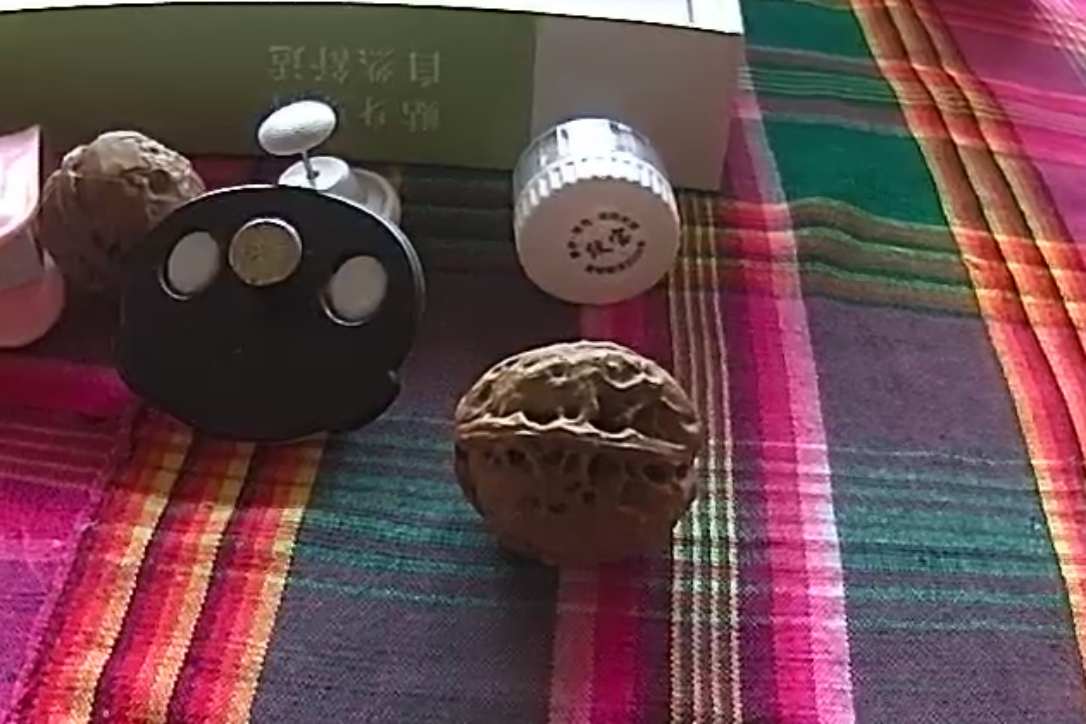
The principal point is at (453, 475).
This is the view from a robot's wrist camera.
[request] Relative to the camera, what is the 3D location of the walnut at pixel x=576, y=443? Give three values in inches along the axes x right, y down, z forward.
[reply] (0.6, -0.1, 4.9)
